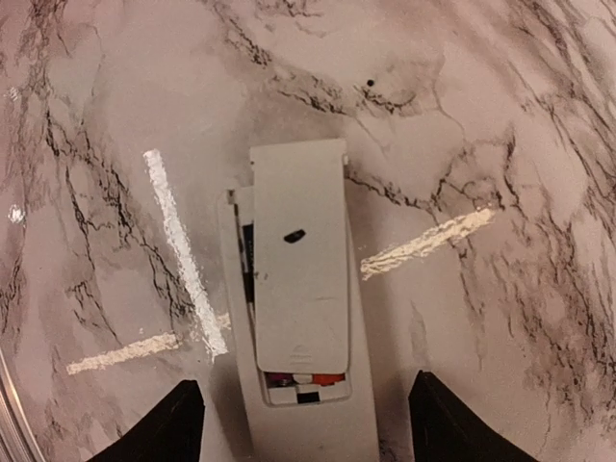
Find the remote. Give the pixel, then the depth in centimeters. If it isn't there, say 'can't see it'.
(308, 429), 8 cm
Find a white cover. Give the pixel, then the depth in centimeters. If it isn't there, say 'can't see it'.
(299, 261), 8 cm
